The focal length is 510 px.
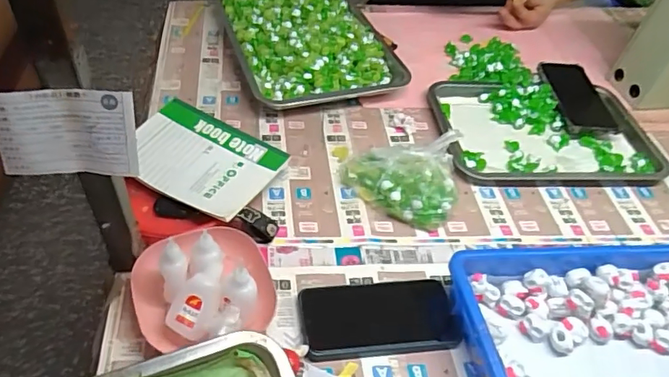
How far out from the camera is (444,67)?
90.0cm

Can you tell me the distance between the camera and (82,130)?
0.371 m

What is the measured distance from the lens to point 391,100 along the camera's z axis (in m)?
0.814

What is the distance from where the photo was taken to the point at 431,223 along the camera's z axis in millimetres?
640

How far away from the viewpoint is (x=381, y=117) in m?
0.778

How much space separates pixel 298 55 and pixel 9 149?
52.3 centimetres

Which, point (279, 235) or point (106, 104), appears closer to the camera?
point (106, 104)

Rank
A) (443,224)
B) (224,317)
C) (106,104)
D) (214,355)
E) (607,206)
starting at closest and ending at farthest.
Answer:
(106,104) → (214,355) → (224,317) → (443,224) → (607,206)

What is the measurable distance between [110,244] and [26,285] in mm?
946

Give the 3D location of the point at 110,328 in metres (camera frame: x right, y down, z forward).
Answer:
(-0.231, 0.145, 0.504)

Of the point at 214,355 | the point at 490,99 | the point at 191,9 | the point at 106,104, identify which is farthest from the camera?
the point at 191,9

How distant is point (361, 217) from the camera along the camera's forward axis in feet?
2.101

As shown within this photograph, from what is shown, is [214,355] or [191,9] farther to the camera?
[191,9]

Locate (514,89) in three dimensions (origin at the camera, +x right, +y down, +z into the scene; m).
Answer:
(0.286, -0.160, 0.845)

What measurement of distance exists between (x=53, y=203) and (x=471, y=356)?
1334 mm

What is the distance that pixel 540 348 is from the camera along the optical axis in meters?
0.556

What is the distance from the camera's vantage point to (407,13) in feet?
3.378

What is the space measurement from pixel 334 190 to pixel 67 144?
14.39 inches

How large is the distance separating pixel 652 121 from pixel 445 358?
1.894ft

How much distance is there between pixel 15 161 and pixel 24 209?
1.233 m

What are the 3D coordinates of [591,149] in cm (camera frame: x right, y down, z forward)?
(37.2, -5.9, 78.9)

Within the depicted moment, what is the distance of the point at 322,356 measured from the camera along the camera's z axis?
511mm

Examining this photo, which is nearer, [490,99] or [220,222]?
[220,222]
